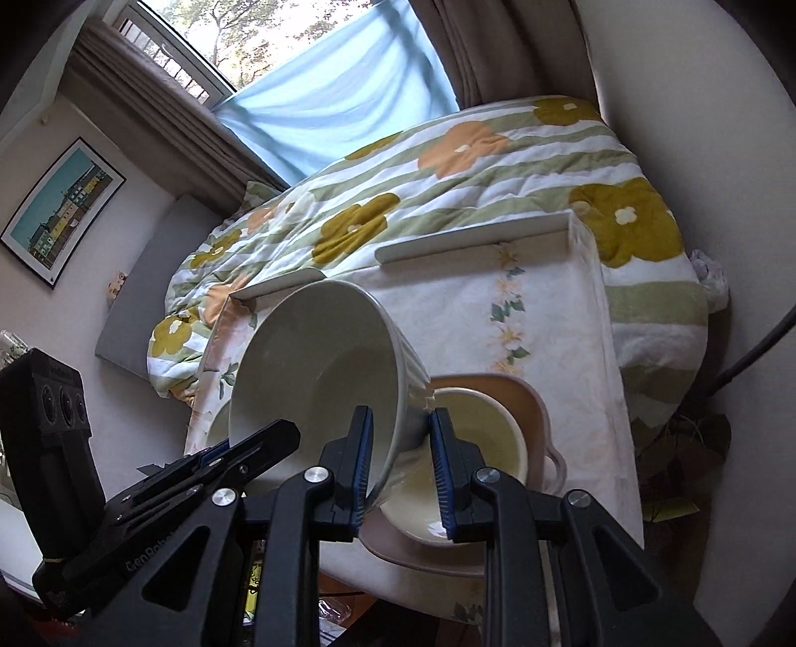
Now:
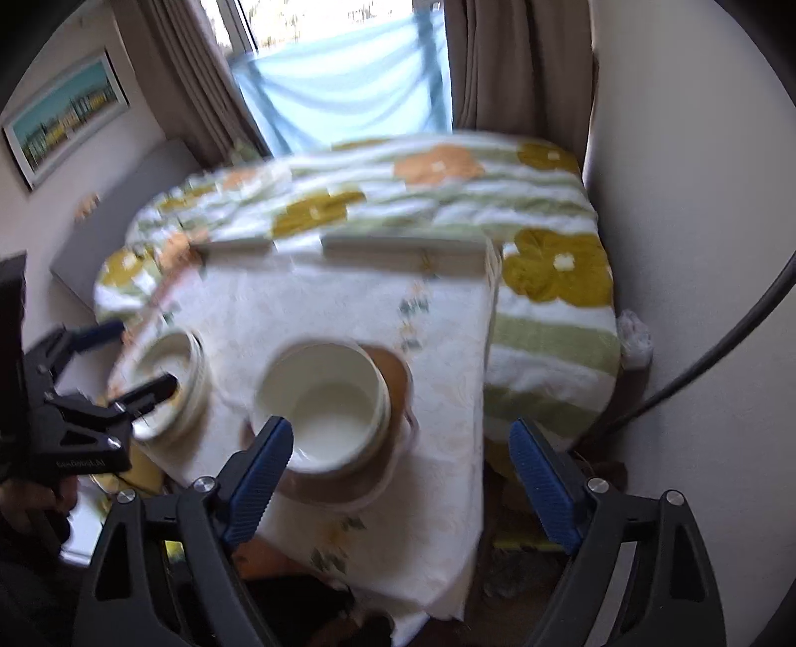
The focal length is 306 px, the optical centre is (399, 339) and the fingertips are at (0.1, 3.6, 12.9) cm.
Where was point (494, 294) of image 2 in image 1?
[598, 273]
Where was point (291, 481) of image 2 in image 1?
[417, 547]
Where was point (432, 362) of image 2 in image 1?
[546, 369]
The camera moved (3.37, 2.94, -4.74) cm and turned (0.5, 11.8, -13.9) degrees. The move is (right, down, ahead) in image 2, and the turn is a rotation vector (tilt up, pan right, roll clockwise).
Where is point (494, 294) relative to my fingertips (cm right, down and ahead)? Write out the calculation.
In image 1: (598, 273)
Lens distortion: too large to triangulate
Depth by eye ≈ 30.0 cm
Right of the camera ≈ 9.7 cm
Down from the camera ≈ -4.6 cm
From the fingertips = (right, down, depth) − fingertips = (9.7, -4.6, 30.0) − (0.1, 3.6, 12.9) = (9.6, -8.2, 17.1) cm
Between the fingers? no
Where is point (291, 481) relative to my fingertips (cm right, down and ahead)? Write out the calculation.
In image 1: (417, 547)
Lens distortion: too large to triangulate
Depth by eye ≈ 20.5 cm
Right of the camera ≈ -8.2 cm
Down from the camera ≈ 10.8 cm
From the fingertips = (right, down, depth) − fingertips = (-8.2, 10.8, 20.5) − (0.1, 3.6, 12.9) = (-8.3, 7.2, 7.6) cm
Between the fingers? no
